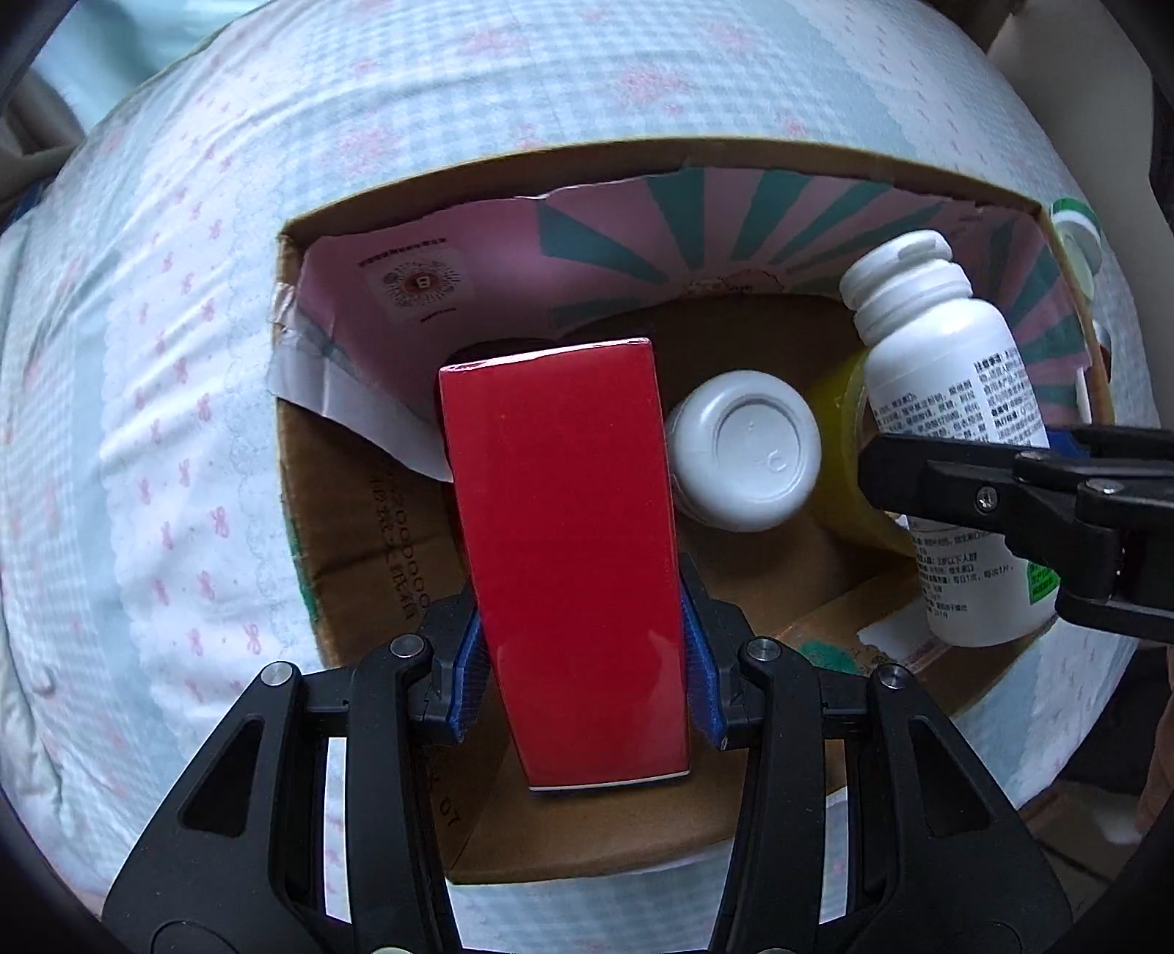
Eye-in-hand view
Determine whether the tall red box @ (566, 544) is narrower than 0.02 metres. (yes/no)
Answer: No
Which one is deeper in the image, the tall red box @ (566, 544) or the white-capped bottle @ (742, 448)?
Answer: The white-capped bottle.
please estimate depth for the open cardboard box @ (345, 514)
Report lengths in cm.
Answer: 10 centimetres from the camera.
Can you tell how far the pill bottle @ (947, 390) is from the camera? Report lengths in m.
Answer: I'd estimate 0.08 metres.
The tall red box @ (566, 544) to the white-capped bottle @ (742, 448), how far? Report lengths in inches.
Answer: Around 3 inches, point to point.
